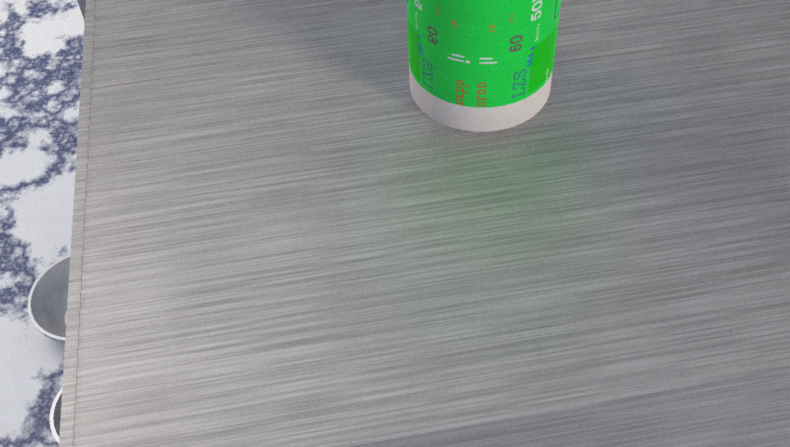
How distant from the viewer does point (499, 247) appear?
395 millimetres

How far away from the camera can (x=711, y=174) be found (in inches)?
16.41

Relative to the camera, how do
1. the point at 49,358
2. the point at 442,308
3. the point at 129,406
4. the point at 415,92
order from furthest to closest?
the point at 49,358 > the point at 415,92 > the point at 442,308 > the point at 129,406

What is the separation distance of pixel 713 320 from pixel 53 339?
726 mm

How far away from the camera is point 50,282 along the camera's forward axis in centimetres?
98.7

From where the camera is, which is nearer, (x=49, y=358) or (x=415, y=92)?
(x=415, y=92)

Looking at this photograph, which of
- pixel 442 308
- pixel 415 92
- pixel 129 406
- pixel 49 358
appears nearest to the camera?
pixel 129 406

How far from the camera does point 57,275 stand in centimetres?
99.1

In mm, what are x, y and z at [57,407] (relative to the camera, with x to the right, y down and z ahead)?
(-282, 154, 804)

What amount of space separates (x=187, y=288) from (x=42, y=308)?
64.8 centimetres

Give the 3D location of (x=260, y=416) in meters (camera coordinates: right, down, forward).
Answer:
(-0.049, 0.070, 0.348)

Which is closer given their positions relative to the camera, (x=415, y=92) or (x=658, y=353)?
(x=658, y=353)

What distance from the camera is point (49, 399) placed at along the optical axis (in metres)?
0.928

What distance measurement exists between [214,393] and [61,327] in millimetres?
675

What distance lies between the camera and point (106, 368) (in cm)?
36.4

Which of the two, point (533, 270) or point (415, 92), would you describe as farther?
point (415, 92)

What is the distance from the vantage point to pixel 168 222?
410 mm

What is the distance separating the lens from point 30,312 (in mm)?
947

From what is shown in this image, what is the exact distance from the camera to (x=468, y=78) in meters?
0.416

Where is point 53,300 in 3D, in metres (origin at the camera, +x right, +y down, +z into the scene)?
(-0.350, 0.079, 0.986)

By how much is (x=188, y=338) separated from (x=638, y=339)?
17.2 cm

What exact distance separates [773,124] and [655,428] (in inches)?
6.16

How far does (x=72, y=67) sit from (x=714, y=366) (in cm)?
107.0
